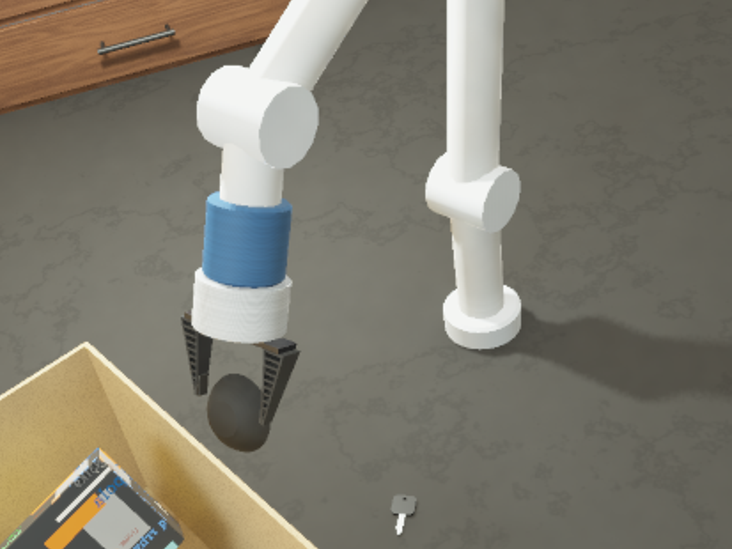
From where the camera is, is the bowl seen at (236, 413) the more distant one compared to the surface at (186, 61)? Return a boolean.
false
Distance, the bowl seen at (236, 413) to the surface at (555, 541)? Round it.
13 inches
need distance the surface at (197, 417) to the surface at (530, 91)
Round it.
31 inches
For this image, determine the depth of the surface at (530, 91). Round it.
65 inches
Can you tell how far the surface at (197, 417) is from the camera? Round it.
47 inches
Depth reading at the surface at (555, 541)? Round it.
40 inches
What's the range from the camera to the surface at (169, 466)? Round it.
39 inches
